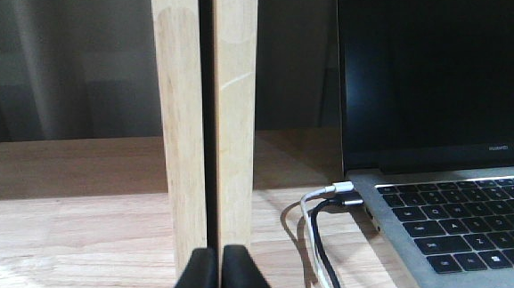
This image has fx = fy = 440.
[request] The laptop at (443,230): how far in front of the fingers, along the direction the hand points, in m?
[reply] 0.200
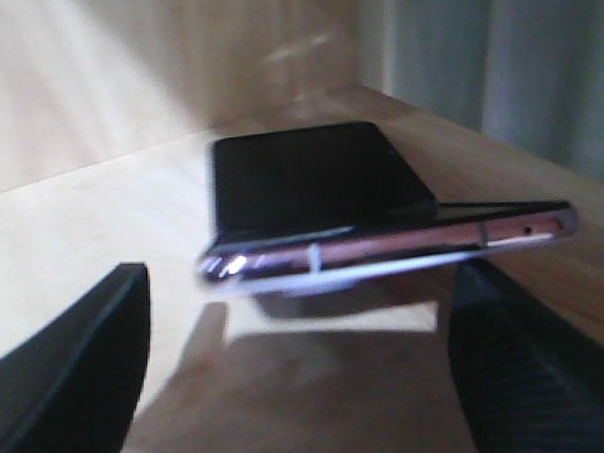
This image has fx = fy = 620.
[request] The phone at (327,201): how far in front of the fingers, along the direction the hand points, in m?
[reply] 0.116
